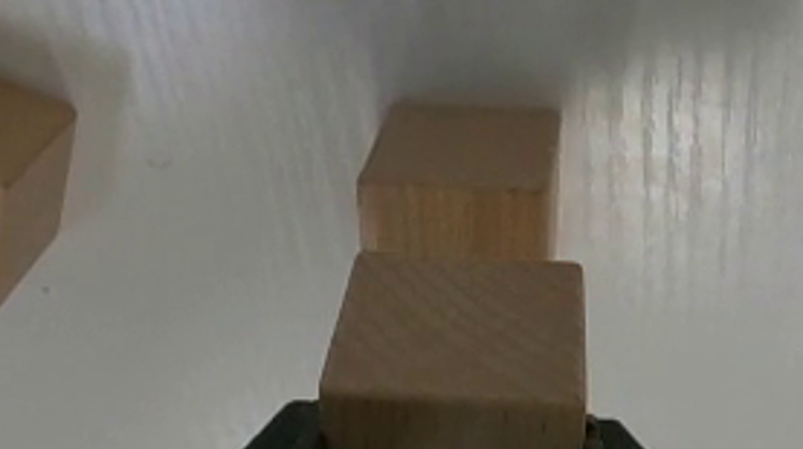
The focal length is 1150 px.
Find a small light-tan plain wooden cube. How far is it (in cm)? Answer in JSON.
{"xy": [456, 369], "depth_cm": 13.7}
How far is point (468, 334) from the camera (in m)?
0.141
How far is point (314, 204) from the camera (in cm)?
21.1
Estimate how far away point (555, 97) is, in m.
0.193
